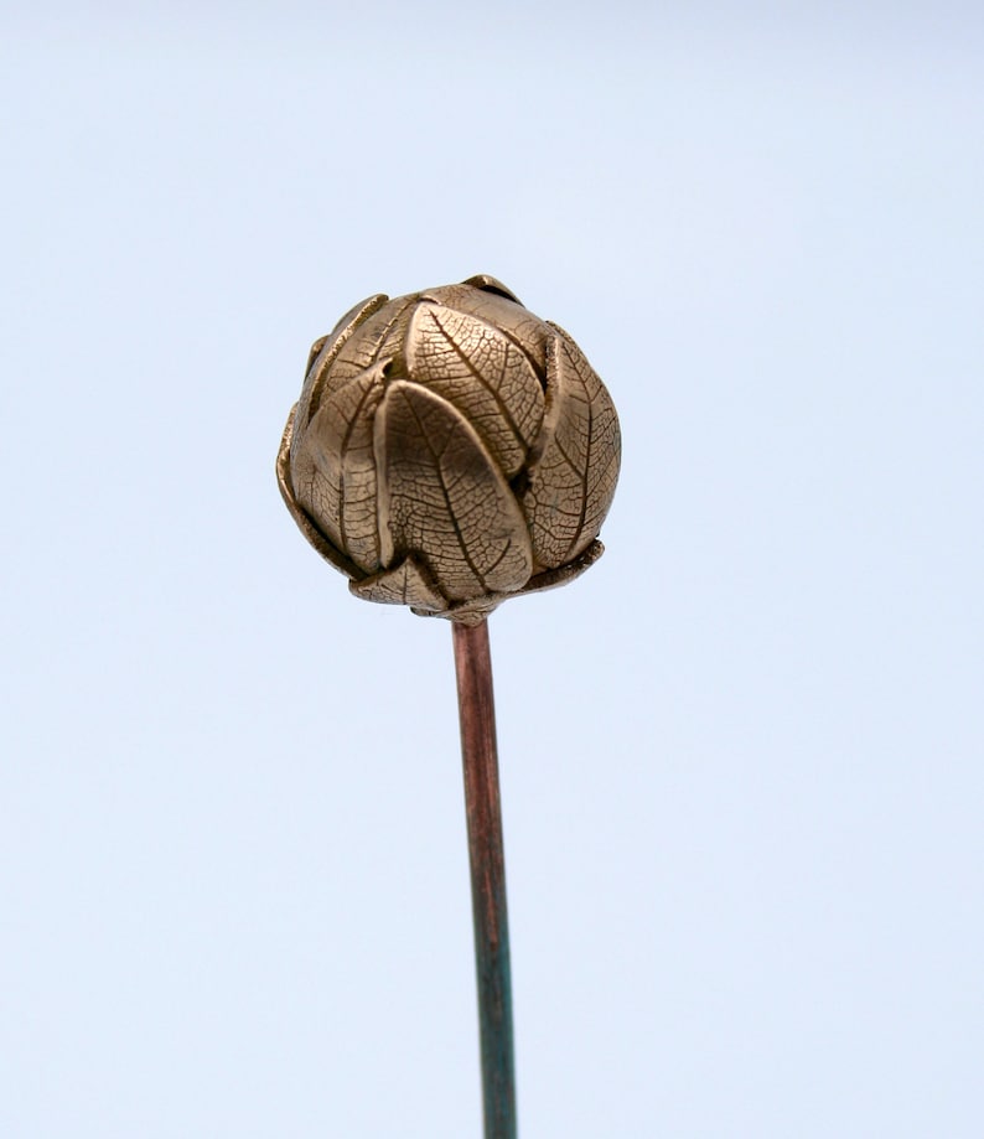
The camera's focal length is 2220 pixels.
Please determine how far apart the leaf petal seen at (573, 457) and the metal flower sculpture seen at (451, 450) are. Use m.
The straight-line distance between the leaf petal seen at (573, 457) and the metal flower sculpture seen at (451, 450) is 0.02 meters.
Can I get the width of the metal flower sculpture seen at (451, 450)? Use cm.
Measured across, the metal flower sculpture seen at (451, 450) comes to 5 centimeters.
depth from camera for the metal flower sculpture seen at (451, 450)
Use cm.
The range from the camera to the metal flower sculpture seen at (451, 450) is 34 centimeters.
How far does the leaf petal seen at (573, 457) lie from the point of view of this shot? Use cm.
Relative to the camera, the leaf petal seen at (573, 457) sits at a depth of 35 centimeters.
